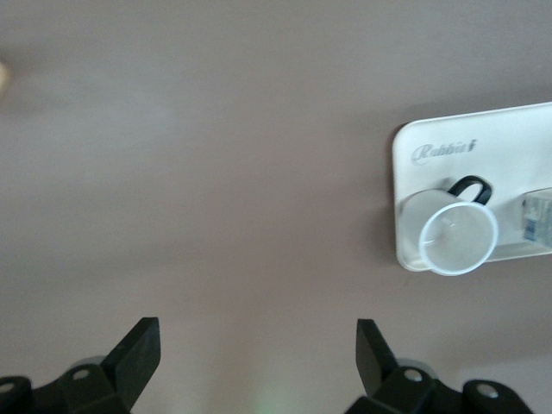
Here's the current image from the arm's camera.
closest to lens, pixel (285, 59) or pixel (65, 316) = Pixel (285, 59)
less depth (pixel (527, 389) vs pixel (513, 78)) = Pixel (513, 78)
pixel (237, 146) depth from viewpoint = 18 inches
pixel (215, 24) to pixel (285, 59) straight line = 4 inches
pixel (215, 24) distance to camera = 16 inches
